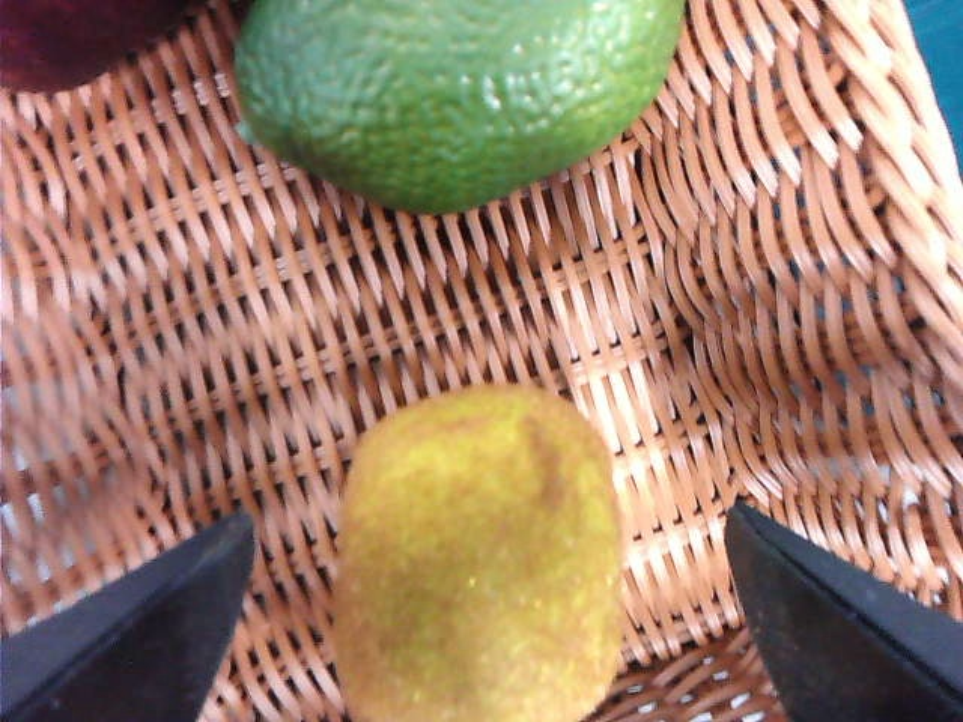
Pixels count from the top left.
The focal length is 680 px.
> Determine which is closer to the fingertips between the green fruit at (450, 91) and the dark purple fruit at (77, 30).
the green fruit
> how far to the wicker basket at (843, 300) from gripper tips in each direction
right 62 millimetres, then up 38 millimetres, then forward 15 millimetres
> Looking at this photo, what's the depth of the golden fruit?
111 millimetres
